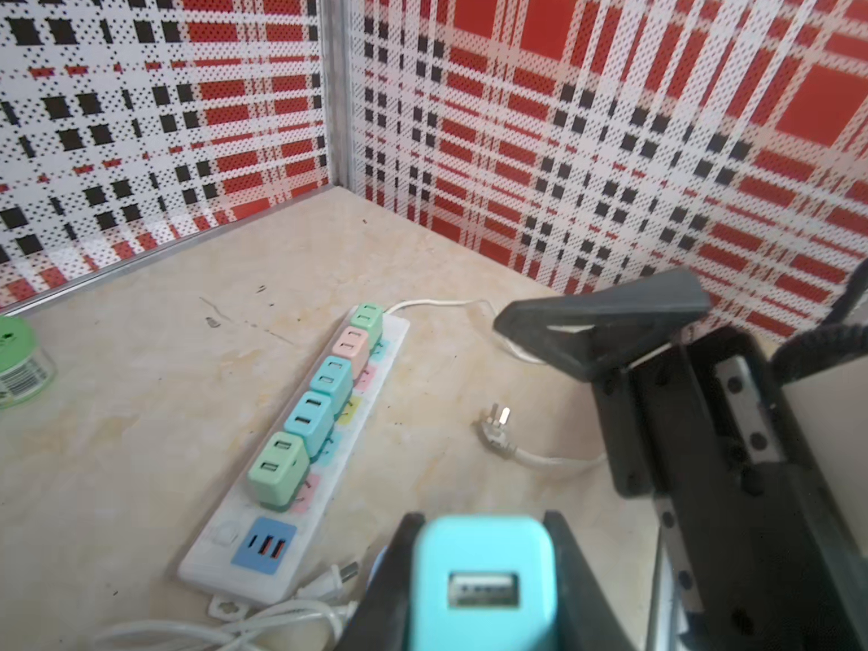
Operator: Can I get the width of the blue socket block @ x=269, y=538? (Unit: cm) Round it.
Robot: 3
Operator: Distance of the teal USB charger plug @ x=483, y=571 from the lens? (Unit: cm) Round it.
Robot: 7
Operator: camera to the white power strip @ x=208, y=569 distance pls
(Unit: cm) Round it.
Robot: 27
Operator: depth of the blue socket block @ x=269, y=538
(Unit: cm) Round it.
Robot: 30
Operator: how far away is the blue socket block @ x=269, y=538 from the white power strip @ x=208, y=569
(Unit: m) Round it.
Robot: 0.04
